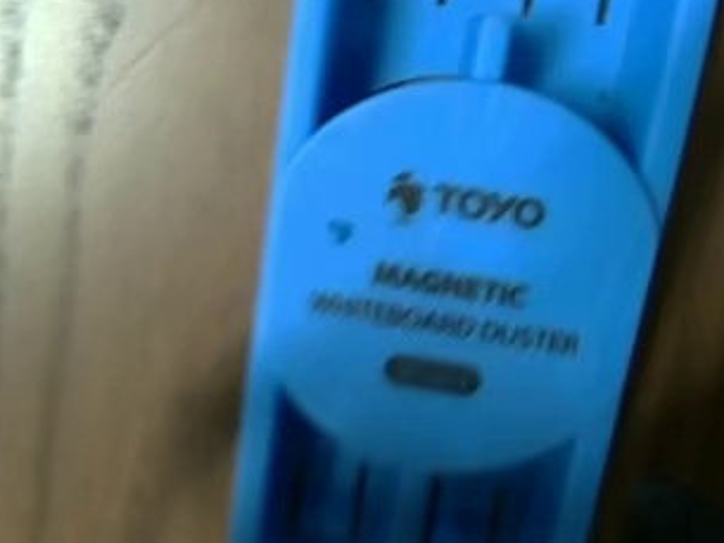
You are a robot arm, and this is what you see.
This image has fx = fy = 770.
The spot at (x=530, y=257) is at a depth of 10cm.
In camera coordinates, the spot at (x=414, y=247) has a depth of 10cm.
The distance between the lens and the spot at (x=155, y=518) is 14cm.
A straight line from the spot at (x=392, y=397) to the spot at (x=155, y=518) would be 6cm long.
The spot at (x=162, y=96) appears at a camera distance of 12cm.
